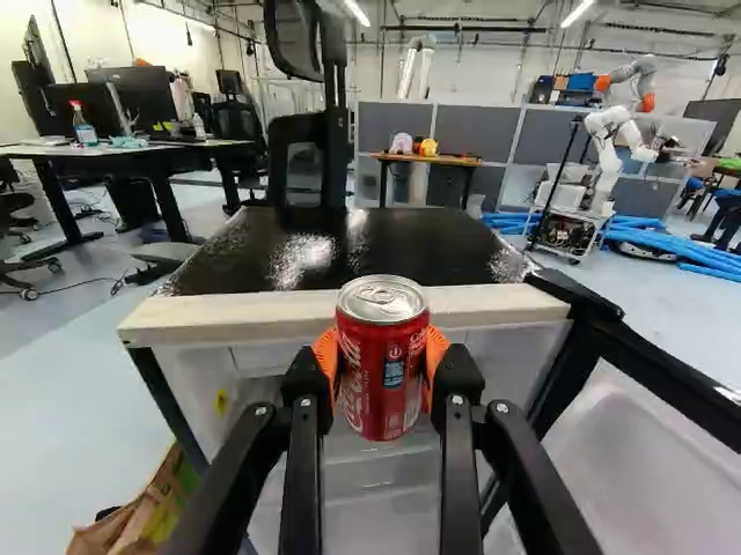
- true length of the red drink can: 0.11 m
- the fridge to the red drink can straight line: 0.50 m
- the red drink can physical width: 0.04 m
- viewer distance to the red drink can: 0.15 m
